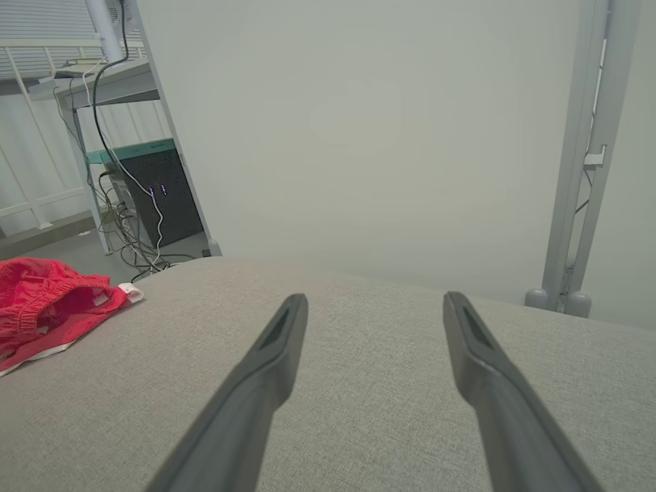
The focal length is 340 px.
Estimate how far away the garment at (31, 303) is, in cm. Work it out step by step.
Real span ≈ 12.0 cm
Opposite edges: (13, 259), (52, 354)
Apparent span = sqrt((52 - 13)^2 + (354 - 259)^2) = 103 px
Distance from the camera = focal length * real span / apparent span = 340 * 12.0 / 103 = 39.6 cm
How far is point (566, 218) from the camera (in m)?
0.575
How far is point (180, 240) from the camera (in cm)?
192.6
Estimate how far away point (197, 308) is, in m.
0.443
